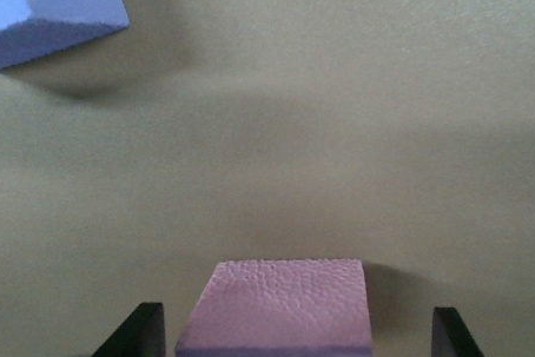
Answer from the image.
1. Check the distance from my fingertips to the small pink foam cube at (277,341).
About 1.4 in
